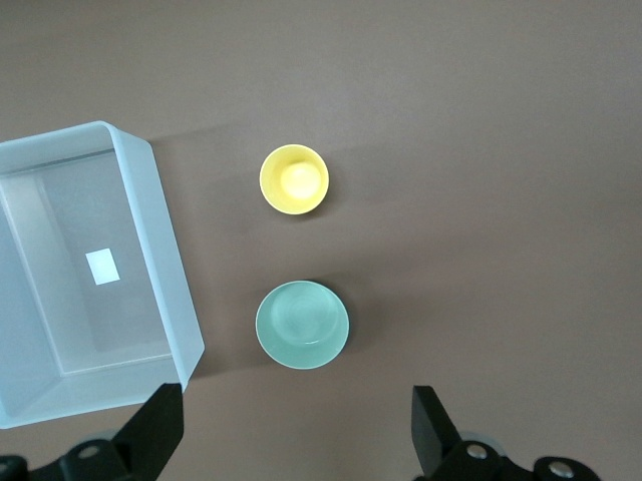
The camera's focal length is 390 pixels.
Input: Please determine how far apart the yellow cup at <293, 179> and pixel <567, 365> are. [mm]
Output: 462mm
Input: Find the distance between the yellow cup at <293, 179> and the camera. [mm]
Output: 506mm
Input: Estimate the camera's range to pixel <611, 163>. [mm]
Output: 498mm
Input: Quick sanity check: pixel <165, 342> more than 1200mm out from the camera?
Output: nope
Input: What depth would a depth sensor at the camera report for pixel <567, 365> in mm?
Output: 544mm
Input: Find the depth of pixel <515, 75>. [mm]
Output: 483mm
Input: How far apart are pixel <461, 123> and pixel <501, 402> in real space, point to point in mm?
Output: 395mm
